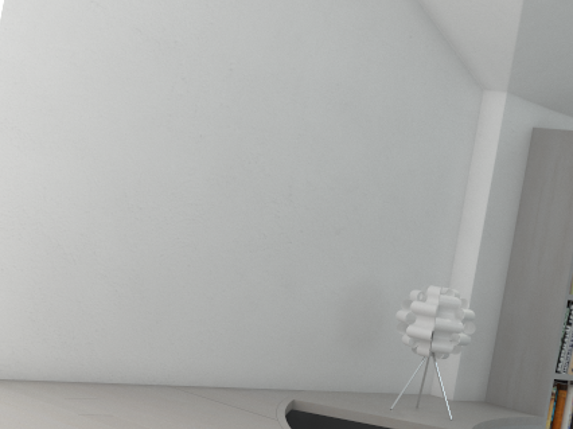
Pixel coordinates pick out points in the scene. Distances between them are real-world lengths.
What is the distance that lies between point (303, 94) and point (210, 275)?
0.83 m

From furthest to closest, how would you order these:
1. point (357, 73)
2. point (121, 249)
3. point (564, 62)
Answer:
point (564, 62)
point (357, 73)
point (121, 249)

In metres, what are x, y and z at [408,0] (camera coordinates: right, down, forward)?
(0.53, -0.93, 5.17)

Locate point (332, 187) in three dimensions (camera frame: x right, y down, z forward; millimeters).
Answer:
(195, -112, 4960)

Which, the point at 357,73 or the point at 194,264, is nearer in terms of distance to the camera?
the point at 194,264

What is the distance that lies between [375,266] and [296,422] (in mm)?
907

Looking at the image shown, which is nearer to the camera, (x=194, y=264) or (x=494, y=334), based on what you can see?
(x=194, y=264)

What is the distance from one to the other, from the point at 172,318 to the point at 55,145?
82cm

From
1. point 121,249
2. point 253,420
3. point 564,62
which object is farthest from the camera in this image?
point 564,62

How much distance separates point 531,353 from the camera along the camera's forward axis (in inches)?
220

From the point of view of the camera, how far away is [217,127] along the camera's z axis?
4458 mm

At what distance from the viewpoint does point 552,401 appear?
221 inches

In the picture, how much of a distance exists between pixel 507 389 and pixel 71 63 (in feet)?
9.11

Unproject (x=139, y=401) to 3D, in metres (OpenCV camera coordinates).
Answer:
(-0.48, 0.61, 3.93)

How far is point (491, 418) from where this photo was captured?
5.08 meters

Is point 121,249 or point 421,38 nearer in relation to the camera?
point 121,249

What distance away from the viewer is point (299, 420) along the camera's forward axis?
4.62 metres

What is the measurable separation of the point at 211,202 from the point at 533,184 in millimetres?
1928

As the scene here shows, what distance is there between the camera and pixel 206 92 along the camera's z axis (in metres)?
4.40

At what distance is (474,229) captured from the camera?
220 inches

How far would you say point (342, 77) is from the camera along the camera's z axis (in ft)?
16.2

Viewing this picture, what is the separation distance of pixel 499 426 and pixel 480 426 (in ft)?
0.95

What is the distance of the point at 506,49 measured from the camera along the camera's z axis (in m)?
5.24
